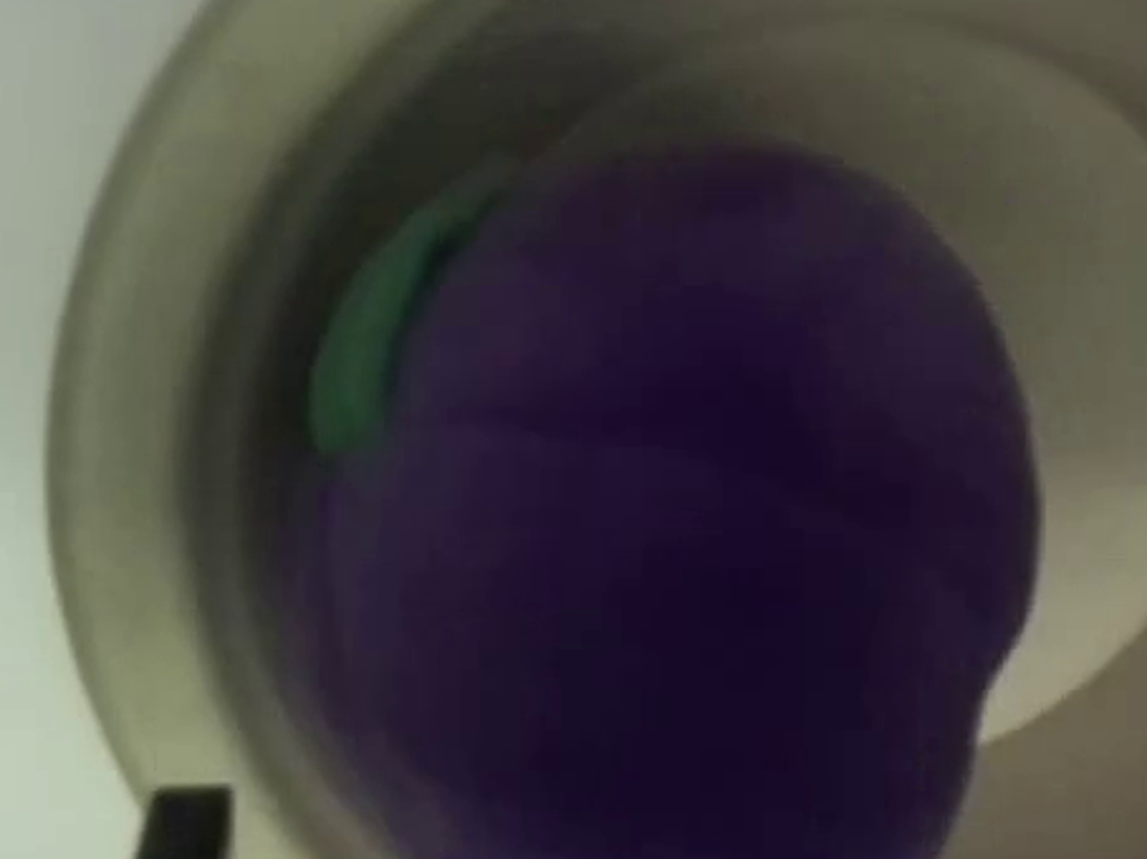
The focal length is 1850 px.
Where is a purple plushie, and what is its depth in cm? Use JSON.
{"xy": [673, 536], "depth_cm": 14.4}
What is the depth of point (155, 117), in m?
0.170
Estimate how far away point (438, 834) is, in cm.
15.6
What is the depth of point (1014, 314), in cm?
20.0
